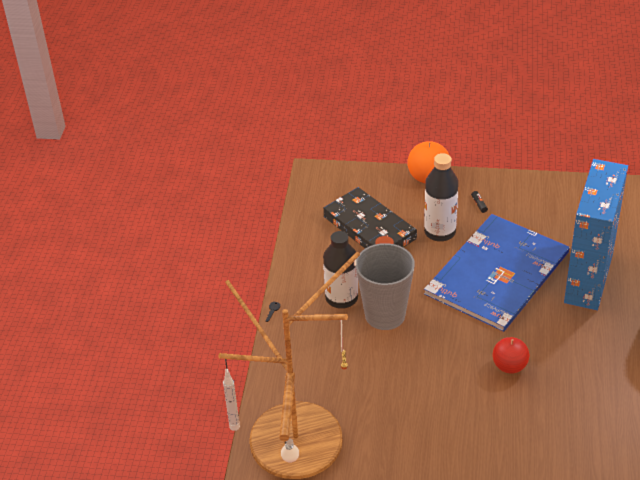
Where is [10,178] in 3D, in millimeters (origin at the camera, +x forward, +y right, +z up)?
(3595, -905, 180)

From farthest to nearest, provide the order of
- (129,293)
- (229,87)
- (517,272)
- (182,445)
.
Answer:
1. (229,87)
2. (129,293)
3. (182,445)
4. (517,272)

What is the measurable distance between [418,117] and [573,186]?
1.403m

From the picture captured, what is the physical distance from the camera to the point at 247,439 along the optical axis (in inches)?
76.93

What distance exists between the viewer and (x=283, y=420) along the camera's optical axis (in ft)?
5.727

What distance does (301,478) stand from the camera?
6.205 ft

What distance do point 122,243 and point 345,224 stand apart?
4.088ft

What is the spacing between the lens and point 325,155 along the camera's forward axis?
11.860ft

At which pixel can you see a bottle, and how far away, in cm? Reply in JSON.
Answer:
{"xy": [441, 200], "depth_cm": 219.9}

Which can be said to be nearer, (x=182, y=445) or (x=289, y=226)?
(x=289, y=226)

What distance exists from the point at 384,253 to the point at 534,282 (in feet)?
1.284

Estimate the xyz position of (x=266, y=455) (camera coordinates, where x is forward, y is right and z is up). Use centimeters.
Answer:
(191.2, -8.3, -33.5)

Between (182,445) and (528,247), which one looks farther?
(182,445)

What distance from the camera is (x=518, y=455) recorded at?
191.1 centimetres

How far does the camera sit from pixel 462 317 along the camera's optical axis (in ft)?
6.980

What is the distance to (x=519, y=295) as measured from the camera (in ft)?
7.029

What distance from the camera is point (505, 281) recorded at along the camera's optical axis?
85.38 inches

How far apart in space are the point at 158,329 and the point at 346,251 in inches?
45.87

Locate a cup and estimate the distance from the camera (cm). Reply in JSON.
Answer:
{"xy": [385, 296], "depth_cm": 184.3}
